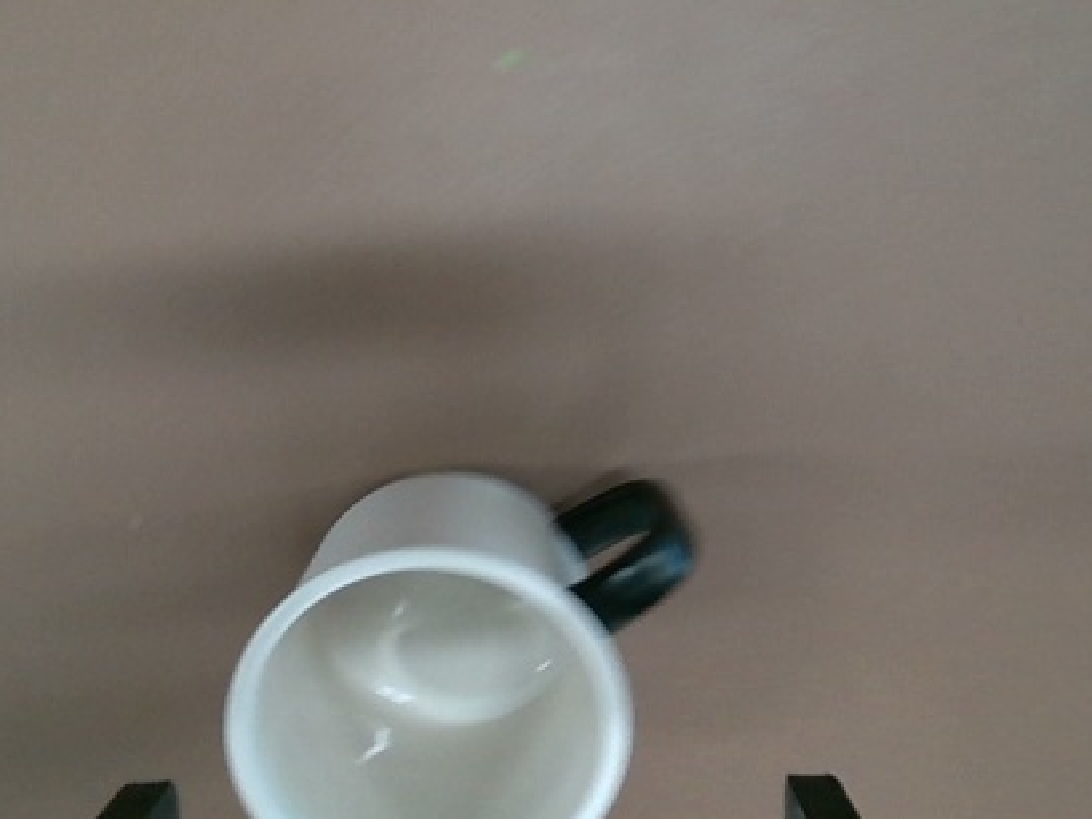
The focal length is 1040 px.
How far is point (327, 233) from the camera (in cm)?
30.0
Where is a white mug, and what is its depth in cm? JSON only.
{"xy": [428, 710], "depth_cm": 33.2}
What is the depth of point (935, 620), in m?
0.332
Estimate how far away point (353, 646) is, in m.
0.328
